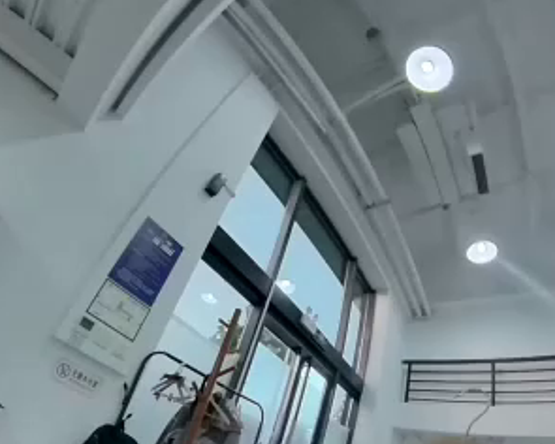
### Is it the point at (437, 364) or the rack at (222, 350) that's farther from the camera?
the point at (437, 364)

